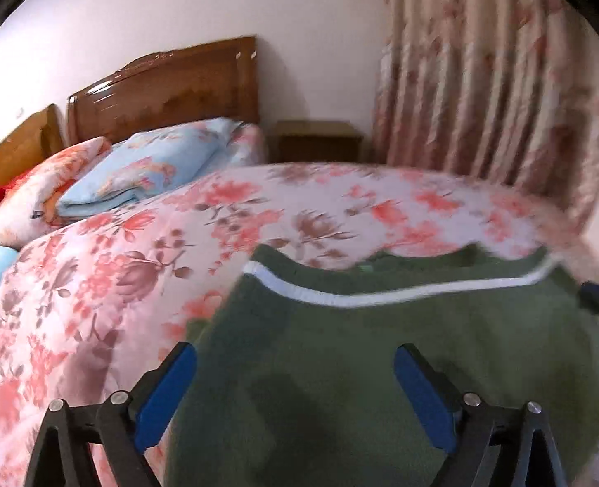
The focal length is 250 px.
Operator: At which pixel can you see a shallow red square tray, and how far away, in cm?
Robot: not in view
Operator: Checking: how far is the dark green knit sweater at pixel (x=322, y=401) from my camera right now? A rough figure will do.
Robot: 11 centimetres
Operator: From where this photo was taken, how far away is the floral bedspread at pixel (x=124, y=273)? A rough figure will do.
Robot: 21 centimetres
